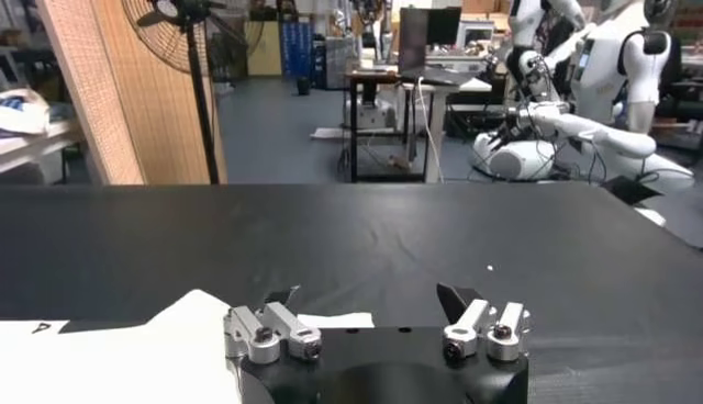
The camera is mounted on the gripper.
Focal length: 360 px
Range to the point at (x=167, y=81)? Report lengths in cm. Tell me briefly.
Estimated at 166.9 cm.

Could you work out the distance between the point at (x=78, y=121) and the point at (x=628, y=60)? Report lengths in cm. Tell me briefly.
177.0 cm

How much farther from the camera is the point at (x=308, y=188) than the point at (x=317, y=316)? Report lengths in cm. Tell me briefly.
Around 23.4 cm deeper.

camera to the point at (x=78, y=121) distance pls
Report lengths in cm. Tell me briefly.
It's roughly 97.2 cm from the lens.

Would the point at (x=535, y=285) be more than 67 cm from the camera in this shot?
No.

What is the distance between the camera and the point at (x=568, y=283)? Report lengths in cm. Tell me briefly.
It's 35.4 cm away.

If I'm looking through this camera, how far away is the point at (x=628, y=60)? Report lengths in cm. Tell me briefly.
126.7 cm or so.

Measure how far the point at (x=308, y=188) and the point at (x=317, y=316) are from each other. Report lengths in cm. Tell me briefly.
That's roughly 26.8 cm.

